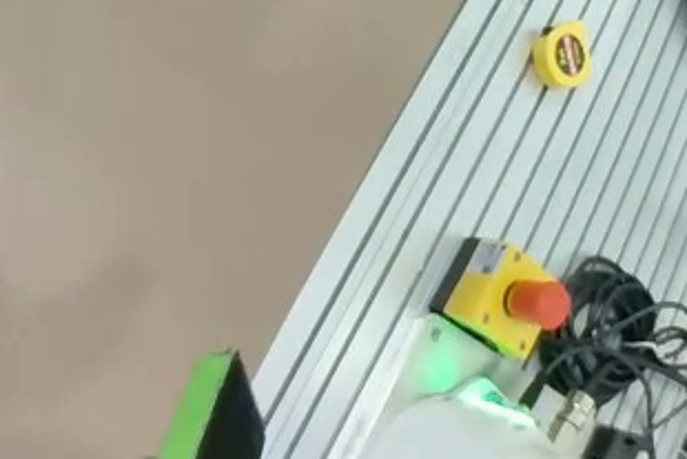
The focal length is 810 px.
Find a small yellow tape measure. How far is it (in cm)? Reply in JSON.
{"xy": [561, 52], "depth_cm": 74.6}
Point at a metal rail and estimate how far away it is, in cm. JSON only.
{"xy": [566, 174], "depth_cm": 76.7}
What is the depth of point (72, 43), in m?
0.361
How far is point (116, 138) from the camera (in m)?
0.373
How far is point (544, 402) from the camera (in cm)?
70.1
